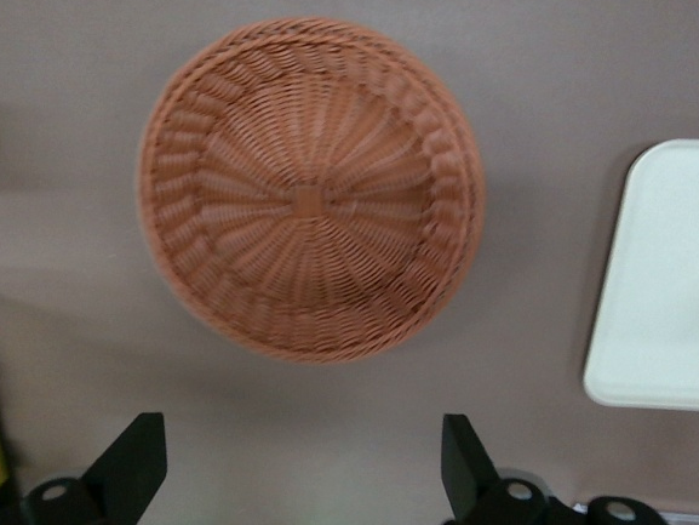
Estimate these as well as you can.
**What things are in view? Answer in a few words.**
Woven basket, white tray, black gripper fingers.

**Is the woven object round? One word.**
Yes

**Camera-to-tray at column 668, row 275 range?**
44.7 cm

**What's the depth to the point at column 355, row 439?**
53.8 cm

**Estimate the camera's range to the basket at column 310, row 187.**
42.7 cm

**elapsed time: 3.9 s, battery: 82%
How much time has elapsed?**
The elapsed time is 3.9 s.

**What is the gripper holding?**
The gripper isn't holding anything.

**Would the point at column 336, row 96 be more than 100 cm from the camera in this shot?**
nope

